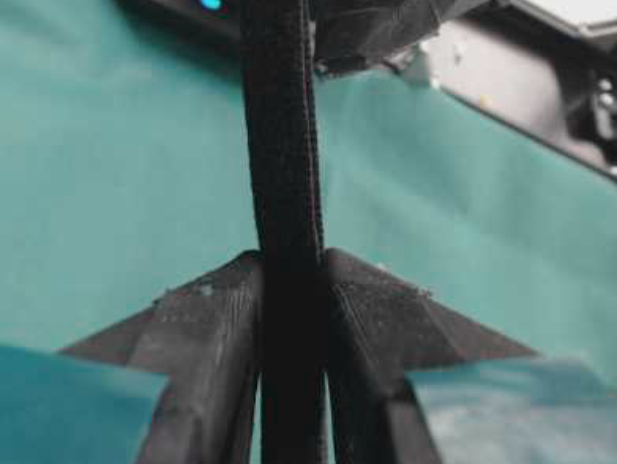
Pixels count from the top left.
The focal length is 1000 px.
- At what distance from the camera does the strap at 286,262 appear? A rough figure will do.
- 150 mm.
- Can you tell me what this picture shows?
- Two black gripper fingers are on either side of a long dark fabric-like strip, above a green surface with some dark and metallic equipment near the top.
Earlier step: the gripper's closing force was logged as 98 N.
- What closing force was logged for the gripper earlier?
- 98 N
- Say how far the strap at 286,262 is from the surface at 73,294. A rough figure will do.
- 299 mm.
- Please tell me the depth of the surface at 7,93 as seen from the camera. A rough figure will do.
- 490 mm.
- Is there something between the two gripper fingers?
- Yes, a dark strip runs between them.
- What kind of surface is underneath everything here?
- A plain green surface
